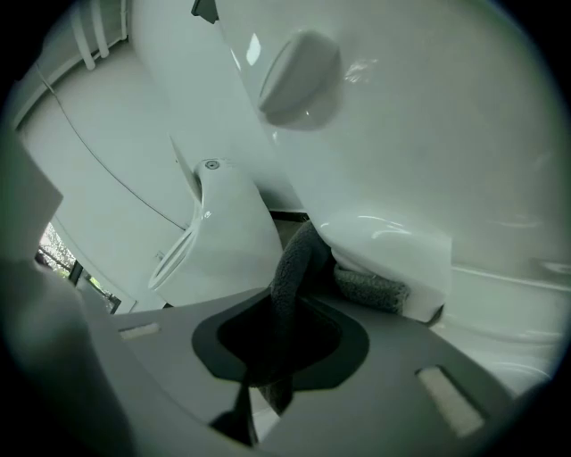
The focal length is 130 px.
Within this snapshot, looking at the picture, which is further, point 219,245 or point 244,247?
point 244,247

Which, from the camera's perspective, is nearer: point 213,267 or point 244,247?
point 213,267

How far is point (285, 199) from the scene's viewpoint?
0.790 meters

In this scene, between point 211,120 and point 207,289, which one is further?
point 211,120

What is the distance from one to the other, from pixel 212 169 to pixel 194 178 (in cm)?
7.9

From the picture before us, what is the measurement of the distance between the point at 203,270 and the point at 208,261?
3.9 centimetres

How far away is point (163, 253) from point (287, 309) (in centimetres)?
136.2

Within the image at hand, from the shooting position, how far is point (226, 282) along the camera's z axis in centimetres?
48.4

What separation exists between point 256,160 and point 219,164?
276 millimetres

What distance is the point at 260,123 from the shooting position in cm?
49.5

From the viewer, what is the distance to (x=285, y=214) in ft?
3.026

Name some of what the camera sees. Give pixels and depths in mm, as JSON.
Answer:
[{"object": "grey cloth", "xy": [299, 260], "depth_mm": 95}]

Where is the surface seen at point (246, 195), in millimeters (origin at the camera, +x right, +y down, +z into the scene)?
(-152, -114, 507)

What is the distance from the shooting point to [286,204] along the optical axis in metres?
0.819

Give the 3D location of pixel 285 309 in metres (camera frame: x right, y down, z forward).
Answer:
(0.000, 0.061, 0.087)

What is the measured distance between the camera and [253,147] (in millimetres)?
623

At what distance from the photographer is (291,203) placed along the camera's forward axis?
2.567 ft

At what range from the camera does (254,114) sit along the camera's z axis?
1.547 ft
